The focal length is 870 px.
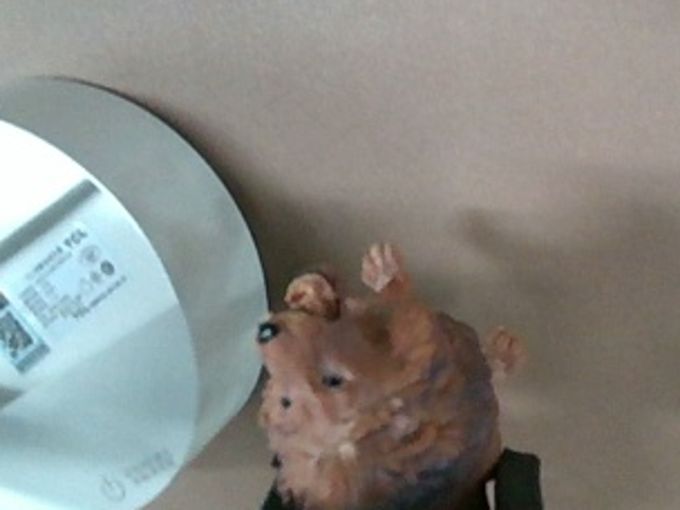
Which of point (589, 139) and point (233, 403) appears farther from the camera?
point (233, 403)

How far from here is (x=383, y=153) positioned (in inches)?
8.33

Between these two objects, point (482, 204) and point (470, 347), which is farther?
point (482, 204)

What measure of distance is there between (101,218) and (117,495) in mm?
76

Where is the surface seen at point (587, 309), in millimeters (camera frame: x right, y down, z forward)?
(60, 13, 206)

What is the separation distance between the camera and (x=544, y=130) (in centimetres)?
19.4

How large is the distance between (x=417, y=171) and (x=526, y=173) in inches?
1.07

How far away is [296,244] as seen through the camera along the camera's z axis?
0.232 m

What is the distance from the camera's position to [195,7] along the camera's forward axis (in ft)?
0.712

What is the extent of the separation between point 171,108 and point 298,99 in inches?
1.44

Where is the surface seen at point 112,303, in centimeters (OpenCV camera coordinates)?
(-5.5, 1.1, 22.4)

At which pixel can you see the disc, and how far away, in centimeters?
(32, 303), 23.8 centimeters

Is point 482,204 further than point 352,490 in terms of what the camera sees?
Yes

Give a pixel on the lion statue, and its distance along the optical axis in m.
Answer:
[385, 437], 0.120 m

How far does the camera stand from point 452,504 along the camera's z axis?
0.133 m

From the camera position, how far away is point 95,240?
217 mm

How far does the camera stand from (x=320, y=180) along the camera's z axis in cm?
22.1

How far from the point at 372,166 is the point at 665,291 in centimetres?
7.7

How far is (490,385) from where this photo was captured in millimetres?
136
